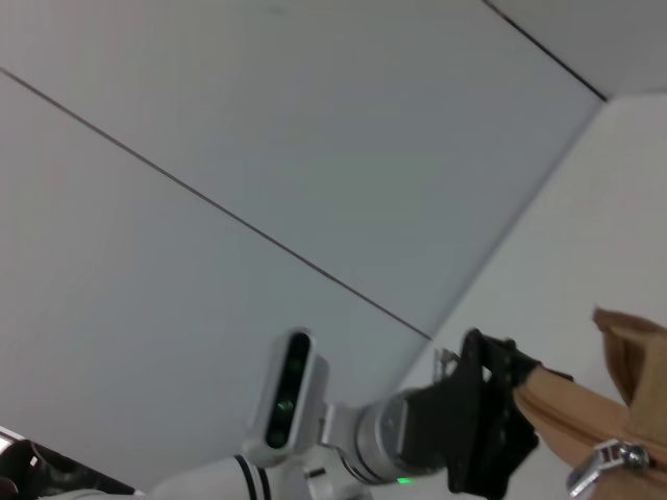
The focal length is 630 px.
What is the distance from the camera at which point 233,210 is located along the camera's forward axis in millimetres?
791

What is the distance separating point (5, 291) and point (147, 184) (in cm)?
20.9

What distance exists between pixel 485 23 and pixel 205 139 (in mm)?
378

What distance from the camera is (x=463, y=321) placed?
792 mm

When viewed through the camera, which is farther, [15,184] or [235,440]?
[235,440]

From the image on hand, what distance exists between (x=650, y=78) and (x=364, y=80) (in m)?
0.334

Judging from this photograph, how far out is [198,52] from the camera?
29.26 inches

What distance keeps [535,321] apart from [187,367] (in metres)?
0.440

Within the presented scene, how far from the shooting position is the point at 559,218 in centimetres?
73.7

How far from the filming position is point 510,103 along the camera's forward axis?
0.829 metres

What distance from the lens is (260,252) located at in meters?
0.808

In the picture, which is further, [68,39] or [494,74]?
[494,74]

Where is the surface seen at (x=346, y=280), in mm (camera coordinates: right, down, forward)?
(8, 39, 839)

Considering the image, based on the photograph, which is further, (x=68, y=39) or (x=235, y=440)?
(x=235, y=440)

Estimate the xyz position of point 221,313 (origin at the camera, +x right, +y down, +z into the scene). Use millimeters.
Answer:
(-154, 80, 816)

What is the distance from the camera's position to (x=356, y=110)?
0.793 meters

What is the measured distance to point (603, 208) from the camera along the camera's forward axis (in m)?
0.673

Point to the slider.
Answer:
[610, 457]
